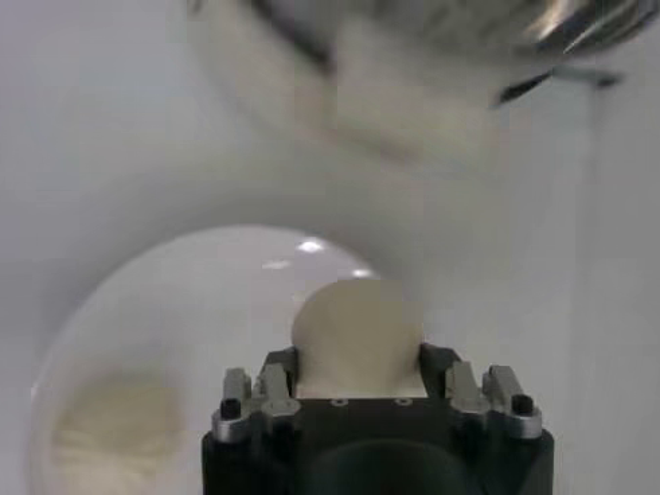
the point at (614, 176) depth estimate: 462mm.
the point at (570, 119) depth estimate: 475mm.
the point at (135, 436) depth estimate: 340mm.
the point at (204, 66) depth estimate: 363mm.
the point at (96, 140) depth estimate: 340mm.
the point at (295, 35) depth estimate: 228mm.
